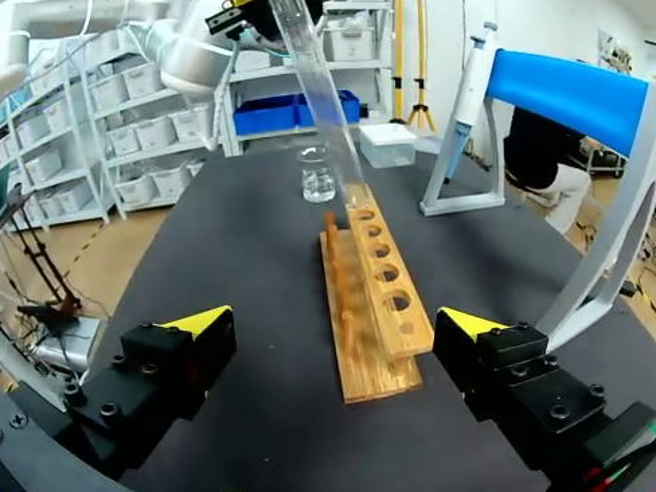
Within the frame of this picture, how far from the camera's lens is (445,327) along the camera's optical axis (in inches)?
4.03

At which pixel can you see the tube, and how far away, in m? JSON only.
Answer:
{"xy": [309, 46], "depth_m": 0.133}

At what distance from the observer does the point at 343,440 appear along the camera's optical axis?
194 mm

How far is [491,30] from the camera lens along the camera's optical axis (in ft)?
0.750

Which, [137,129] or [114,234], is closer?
[137,129]

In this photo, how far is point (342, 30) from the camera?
1375 mm

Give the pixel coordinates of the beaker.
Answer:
[320, 174]

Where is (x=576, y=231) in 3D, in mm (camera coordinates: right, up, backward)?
(1767, 32, -1453)

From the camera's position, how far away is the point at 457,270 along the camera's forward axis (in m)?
0.333

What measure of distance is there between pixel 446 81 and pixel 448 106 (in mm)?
246

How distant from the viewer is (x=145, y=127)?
162.5cm

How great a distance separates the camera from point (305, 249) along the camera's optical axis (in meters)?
0.399

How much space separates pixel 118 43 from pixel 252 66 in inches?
43.60

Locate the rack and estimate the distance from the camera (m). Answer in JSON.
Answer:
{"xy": [371, 301], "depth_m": 0.213}

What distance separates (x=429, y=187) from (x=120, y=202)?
2.531 metres

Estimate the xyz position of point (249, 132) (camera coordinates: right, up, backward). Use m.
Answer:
(-0.539, 0.755, -1.757)

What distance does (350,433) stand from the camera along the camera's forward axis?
0.199 metres

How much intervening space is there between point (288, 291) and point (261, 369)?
10.9 cm

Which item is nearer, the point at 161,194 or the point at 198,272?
the point at 198,272

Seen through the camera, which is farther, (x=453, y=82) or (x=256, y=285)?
(x=453, y=82)
